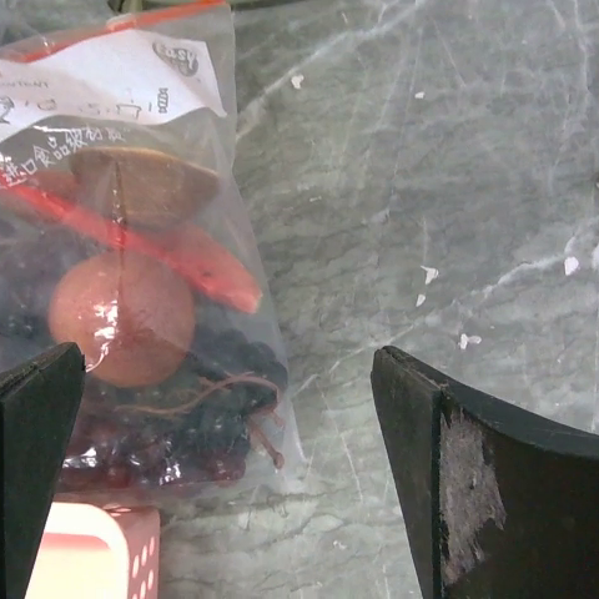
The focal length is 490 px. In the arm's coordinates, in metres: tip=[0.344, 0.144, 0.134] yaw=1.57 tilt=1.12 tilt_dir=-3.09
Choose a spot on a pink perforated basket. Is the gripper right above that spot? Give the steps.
Pink perforated basket: pixel (117, 562)
Going straight down, the gripper lands at: (255, 371)
Gap right in the image: about -0.048 m
Gap up in the image: about -0.072 m
Image right, in the arm's axes = (cos(yaw), sin(yaw)) = (cos(1.57), sin(1.57)) = (0.001, 1.000)
Image up, in the arm's axes = (-sin(yaw), cos(yaw)) = (-1.000, 0.001)
Move = gap right * image right + gap up * image up = -0.048 * (0.001, 1.000) + (-0.072) * (-1.000, 0.001) = (0.072, -0.048) m
New position = tip + move = (0.344, 0.144) + (0.072, -0.048) = (0.416, 0.096) m
Distance to move = sqrt(0.072^2 + (-0.048)^2) = 0.087 m
Lined up (within 0.02 m)? 0.087 >= 0.02, so no
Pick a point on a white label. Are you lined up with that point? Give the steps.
White label: pixel (142, 77)
Going straight down, the gripper lands at: (255, 371)
Gap right in the image: about -0.046 m
Gap up in the image: about 0.124 m
Image right, in the arm's axes = (cos(yaw), sin(yaw)) = (cos(1.57), sin(1.57)) = (0.001, 1.000)
Image up, in the arm's axes = (-sin(yaw), cos(yaw)) = (-1.000, 0.001)
Move = gap right * image right + gap up * image up = -0.046 * (0.001, 1.000) + 0.124 * (-1.000, 0.001) = (-0.124, -0.046) m
New position = tip + move = (0.344, 0.144) + (-0.124, -0.046) = (0.220, 0.098) m
Distance to move = sqrt((-0.124)^2 + (-0.046)^2) = 0.132 m
Lined up (within 0.02 m)? 0.132 >= 0.02, so no
